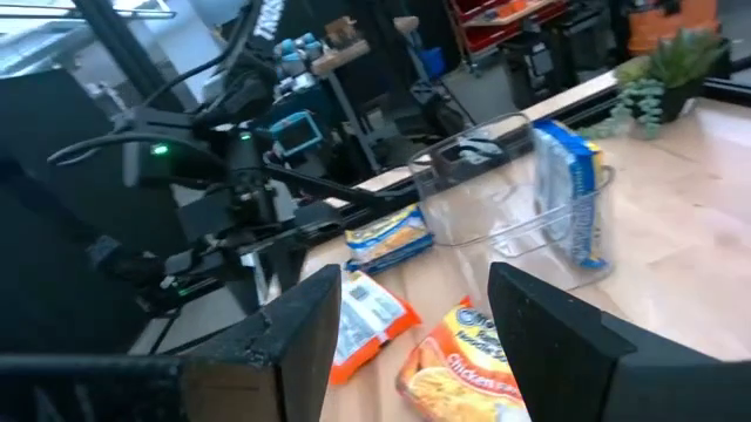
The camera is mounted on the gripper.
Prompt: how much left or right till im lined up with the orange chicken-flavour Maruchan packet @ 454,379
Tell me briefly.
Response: 5.2 centimeters to the right, more or less.

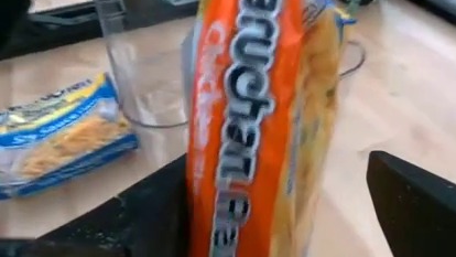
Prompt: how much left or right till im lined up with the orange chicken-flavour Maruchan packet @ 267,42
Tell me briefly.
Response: 0.7 centimeters to the left, more or less.

